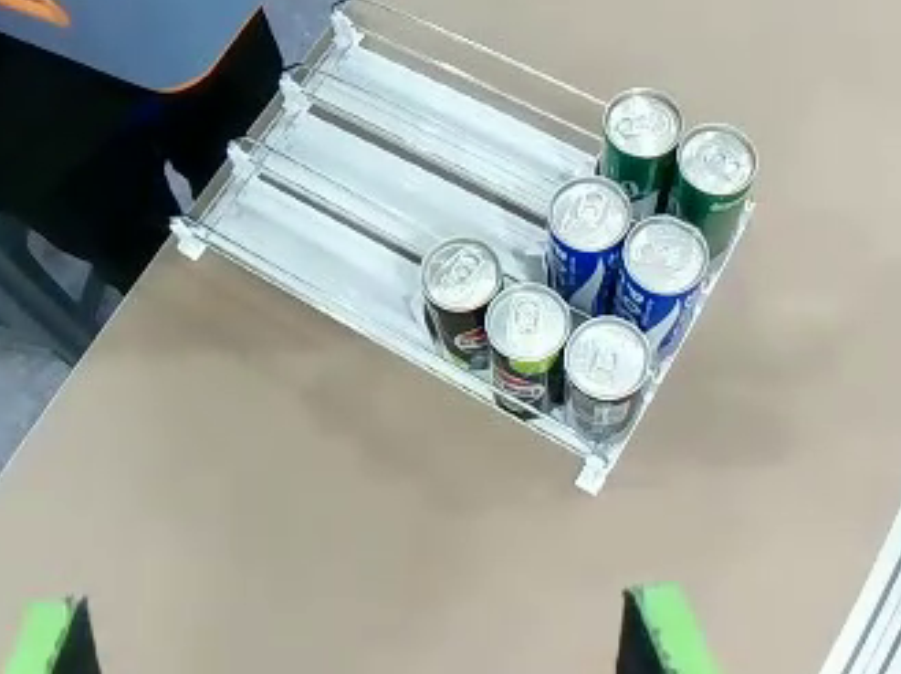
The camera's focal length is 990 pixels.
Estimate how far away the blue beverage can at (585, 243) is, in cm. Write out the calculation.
Actual span ≈ 4.5 cm
Edge pixels: (549, 234), (621, 252)
Apparent span = √((621 - 549)² + (252 - 234)²) = 74 px
Distance from the camera = focal length × actual span / apparent span = 990 × 4.5 / 74 = 60.2 cm
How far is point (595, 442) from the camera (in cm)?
66.1
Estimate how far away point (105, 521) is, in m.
0.71
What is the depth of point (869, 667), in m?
0.69
